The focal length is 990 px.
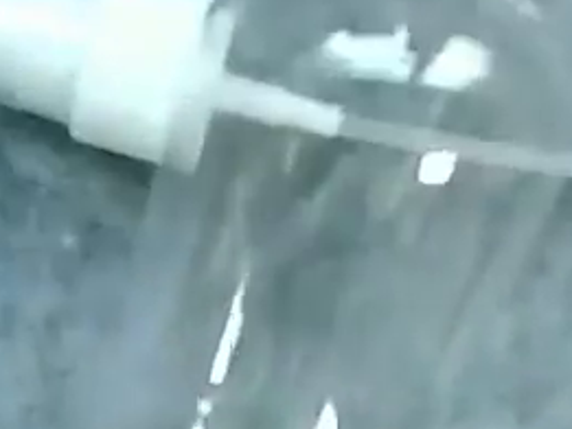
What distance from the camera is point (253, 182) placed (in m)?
0.145

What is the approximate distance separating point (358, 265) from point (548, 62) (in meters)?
0.038

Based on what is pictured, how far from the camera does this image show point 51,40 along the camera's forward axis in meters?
0.125

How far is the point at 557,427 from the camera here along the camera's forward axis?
0.515 ft

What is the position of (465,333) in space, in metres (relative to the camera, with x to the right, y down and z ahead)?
(0.027, 0.018, 0.153)

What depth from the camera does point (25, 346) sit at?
0.148 metres

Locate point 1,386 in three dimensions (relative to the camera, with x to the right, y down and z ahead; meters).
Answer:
(-0.044, 0.027, 0.149)

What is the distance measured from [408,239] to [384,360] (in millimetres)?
19

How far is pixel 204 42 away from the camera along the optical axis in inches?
5.17

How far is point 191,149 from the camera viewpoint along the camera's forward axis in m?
0.143

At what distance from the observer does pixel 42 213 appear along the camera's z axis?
14.4 cm

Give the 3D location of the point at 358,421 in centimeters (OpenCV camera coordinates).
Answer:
(1.1, 3.2, 15.4)

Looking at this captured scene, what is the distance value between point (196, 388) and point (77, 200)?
0.113 ft

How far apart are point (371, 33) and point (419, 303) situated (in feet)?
0.132

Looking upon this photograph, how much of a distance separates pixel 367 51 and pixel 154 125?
0.034 m

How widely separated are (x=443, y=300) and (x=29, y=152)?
65 millimetres

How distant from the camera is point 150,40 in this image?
12.6 centimetres

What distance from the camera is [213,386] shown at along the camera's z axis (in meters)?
0.151
